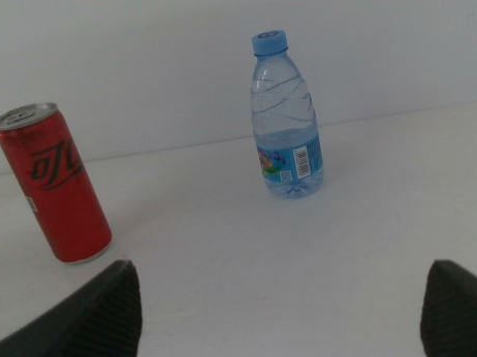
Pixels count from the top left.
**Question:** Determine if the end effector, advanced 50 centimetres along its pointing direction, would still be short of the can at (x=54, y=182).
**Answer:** Nope

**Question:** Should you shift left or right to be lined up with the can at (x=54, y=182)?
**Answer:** Left

